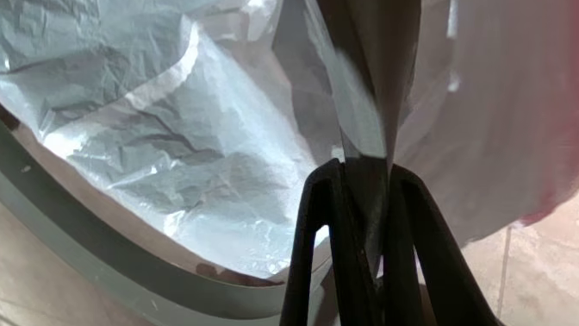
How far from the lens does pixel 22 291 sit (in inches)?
40.30

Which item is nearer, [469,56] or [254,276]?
[254,276]

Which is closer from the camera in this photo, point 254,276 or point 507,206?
point 254,276

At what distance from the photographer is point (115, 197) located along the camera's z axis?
225mm

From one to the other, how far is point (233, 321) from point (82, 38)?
12.1 cm

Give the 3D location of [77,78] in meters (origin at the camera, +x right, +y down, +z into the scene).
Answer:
(-0.081, -0.032, 0.223)

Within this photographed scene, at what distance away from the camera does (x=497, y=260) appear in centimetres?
50.3

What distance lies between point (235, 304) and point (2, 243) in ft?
2.86

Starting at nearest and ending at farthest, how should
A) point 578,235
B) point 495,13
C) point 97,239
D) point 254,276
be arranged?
point 254,276, point 97,239, point 495,13, point 578,235

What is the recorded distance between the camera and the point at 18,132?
0.24 meters

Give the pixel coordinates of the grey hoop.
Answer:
(11, 174)

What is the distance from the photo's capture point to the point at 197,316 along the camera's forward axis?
0.21 metres

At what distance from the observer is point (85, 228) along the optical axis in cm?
23.8

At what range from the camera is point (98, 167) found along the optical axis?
224 millimetres

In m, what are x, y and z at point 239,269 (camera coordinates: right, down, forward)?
(-0.018, 0.039, 0.205)

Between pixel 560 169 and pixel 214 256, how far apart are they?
0.33 m

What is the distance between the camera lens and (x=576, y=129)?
0.41 meters

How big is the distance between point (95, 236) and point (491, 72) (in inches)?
11.98
